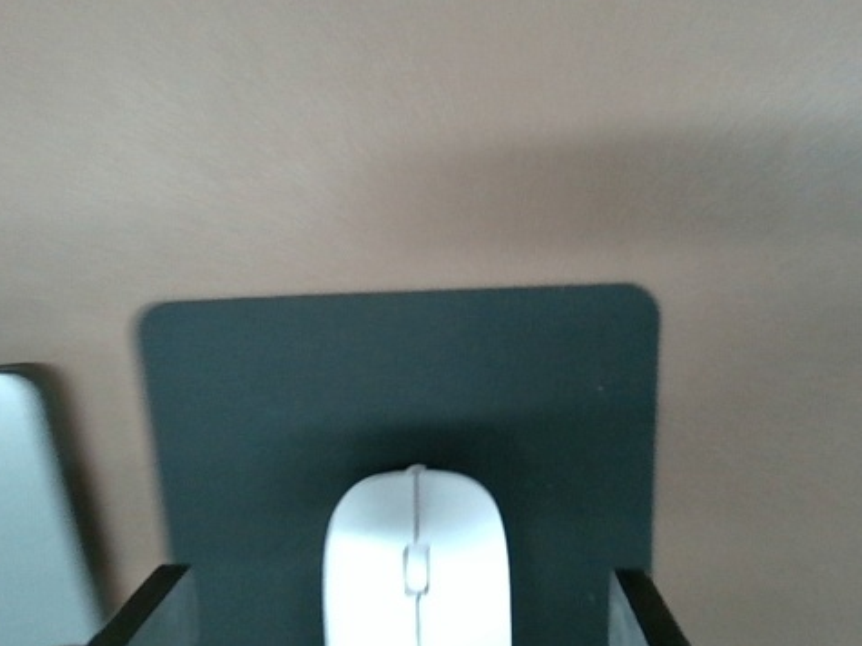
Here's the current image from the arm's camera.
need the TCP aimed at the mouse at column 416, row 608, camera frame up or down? down
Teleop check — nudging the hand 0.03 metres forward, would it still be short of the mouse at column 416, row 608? yes
